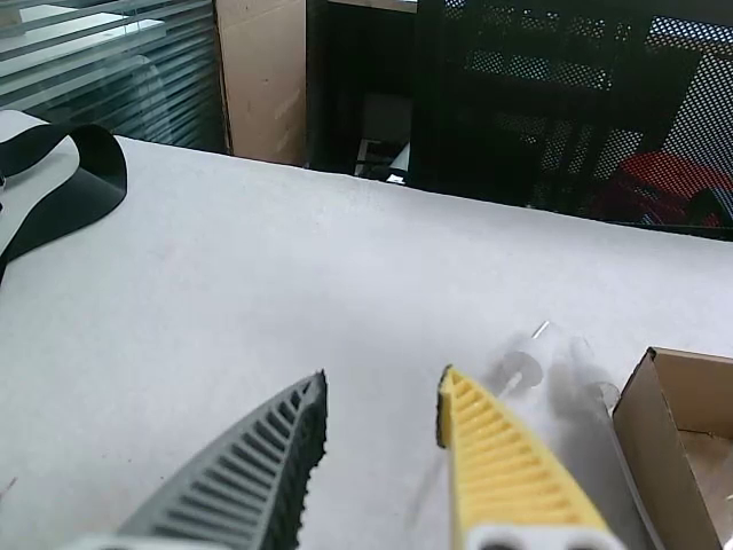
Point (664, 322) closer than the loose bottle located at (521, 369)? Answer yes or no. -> no
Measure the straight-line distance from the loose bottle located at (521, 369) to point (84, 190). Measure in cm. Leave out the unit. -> 37.4
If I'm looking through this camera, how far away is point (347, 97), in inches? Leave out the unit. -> 79.5
